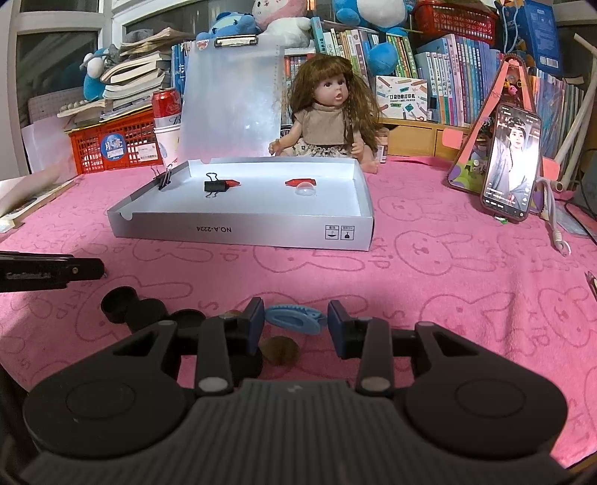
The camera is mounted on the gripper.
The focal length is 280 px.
Prompt: The blue hair clip at (293, 319) and point (418, 136): which one is nearer to the camera?
[1] point (418, 136) [2] the blue hair clip at (293, 319)
Response: 2

Prompt: the silver box at (241, 233) further than 520 millimetres from cam
[1] No [2] Yes
Response: 1

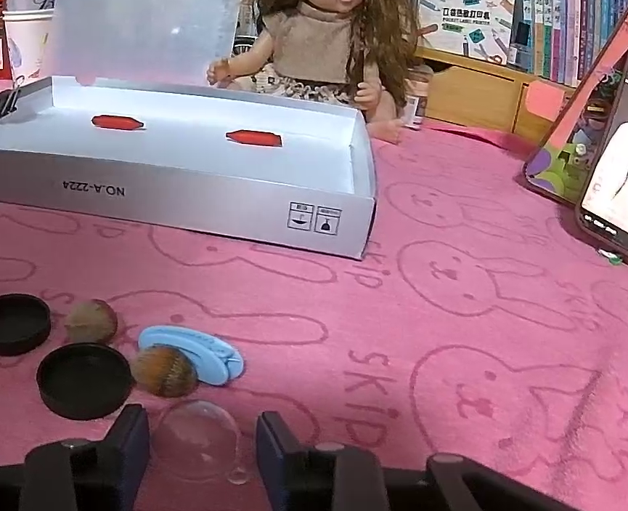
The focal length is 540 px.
Prompt: The doll at (328, 24) and the blue clip at (205, 355): which one is nearer to the camera?
[1] the doll [2] the blue clip
Response: 2

Prompt: point (163, 255) further than 190 millimetres from cam
[1] Yes [2] No
Response: 1

